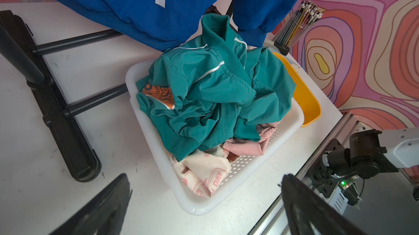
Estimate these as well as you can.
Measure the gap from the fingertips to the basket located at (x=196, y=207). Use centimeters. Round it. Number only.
15
